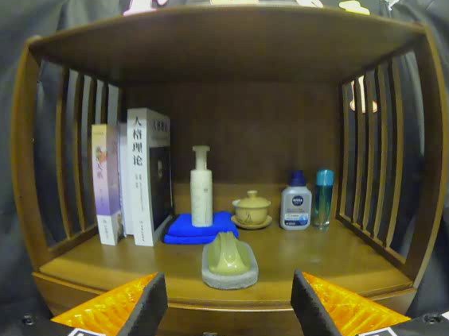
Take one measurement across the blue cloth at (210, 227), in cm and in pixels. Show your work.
True span ≈ 12.8 cm
Edge pixels: (166, 230), (236, 226)
Span in pixels = √((236 − 166)² + (230 − 226)²) = 70 px
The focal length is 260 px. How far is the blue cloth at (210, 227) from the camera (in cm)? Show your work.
Depth = focal length × true span ÷ span in pixels = 260 × 12.8 ÷ 70 = 47.5 cm
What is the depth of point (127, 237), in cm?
45.9
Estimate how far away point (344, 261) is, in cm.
35.9
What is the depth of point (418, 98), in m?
0.95
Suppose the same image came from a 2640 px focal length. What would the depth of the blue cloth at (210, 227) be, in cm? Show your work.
Depth = focal length × true span ÷ span in pixels = 2640 × 12.8 ÷ 70 = 482.7 cm
